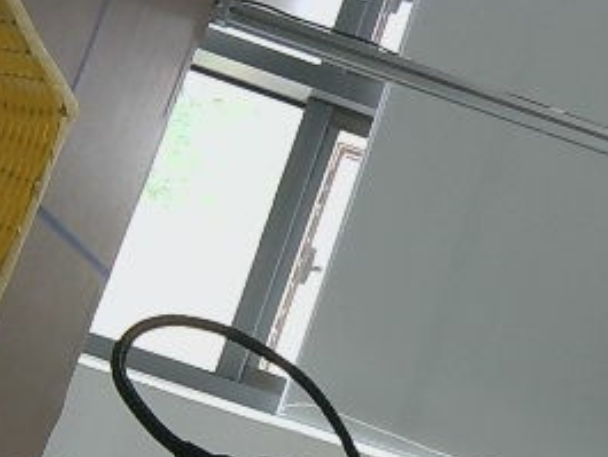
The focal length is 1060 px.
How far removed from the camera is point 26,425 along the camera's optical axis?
125.1 cm

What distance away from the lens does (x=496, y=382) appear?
2.612m

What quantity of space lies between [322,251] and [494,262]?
0.469 meters

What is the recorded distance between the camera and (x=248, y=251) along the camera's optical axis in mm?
2845

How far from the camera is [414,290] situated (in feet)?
8.711

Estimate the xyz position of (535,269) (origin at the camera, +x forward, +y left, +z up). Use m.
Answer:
(2.652, -0.584, -0.102)

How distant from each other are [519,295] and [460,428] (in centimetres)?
36.8

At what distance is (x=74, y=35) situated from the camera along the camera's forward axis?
3.299 feet

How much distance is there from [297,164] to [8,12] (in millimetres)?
2193

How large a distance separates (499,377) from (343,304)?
17.01 inches

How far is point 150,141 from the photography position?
4.532ft

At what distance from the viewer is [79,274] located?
126.1 centimetres

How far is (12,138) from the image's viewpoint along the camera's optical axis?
80.4cm

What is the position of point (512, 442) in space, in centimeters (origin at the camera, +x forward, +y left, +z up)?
(258.7, -51.8, -53.0)

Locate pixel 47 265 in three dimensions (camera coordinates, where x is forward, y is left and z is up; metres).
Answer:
(1.136, 0.264, -0.040)

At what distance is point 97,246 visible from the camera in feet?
4.274
